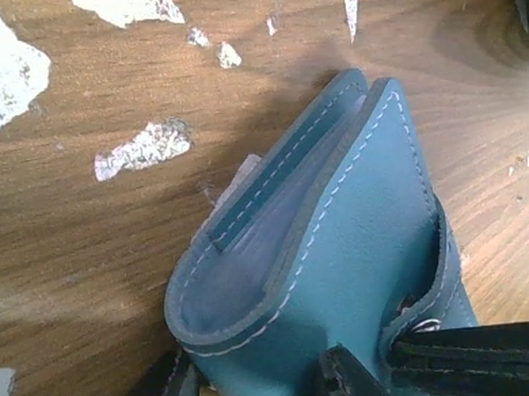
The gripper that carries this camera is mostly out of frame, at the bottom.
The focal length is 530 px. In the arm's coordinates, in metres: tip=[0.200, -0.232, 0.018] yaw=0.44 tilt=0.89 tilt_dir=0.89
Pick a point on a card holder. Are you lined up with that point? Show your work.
Card holder: at (330, 250)
Going straight down, the gripper lands at: (255, 382)
Gap right in the picture ≈ 0.010 m
Gap up in the picture ≈ 0.024 m
Picture right, in the arm's axes = (cos(yaw), sin(yaw)) = (cos(0.44), sin(0.44)) = (0.905, 0.426)
Picture up, in the arm's axes = (-sin(yaw), cos(yaw)) = (-0.426, 0.905)
Move = gap right × picture right + gap up × picture up = 0.010 × (0.905, 0.426) + 0.024 × (-0.426, 0.905) = (-0.001, 0.026) m
Goal = tip + move = (0.200, -0.232) + (-0.001, 0.026) = (0.199, -0.206) m
Length of the move = √((-0.001)² + 0.026²) = 0.026 m
Lined up (within 0.02 m)? 0.026 ≥ 0.02, so no
